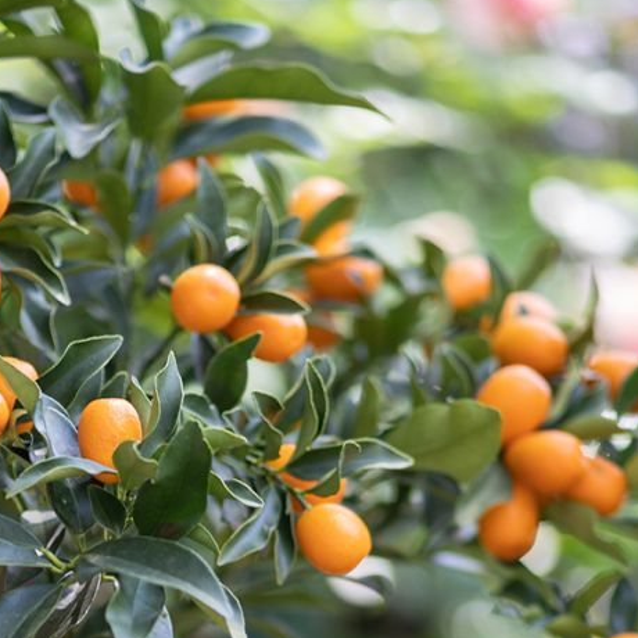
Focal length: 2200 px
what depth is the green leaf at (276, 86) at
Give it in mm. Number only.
807

